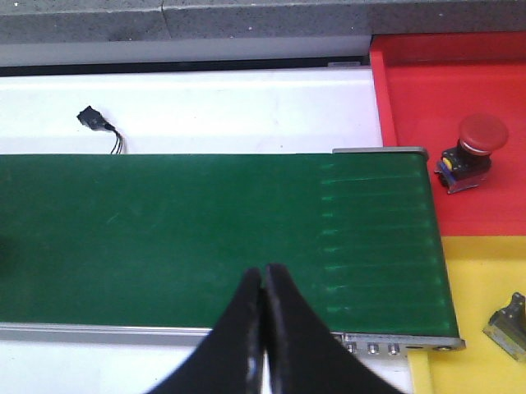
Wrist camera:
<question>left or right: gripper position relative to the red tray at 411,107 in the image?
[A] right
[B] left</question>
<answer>B</answer>
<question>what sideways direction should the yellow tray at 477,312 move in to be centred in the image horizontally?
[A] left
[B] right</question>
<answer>A</answer>
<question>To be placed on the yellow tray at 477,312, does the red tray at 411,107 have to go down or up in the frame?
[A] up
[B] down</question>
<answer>B</answer>
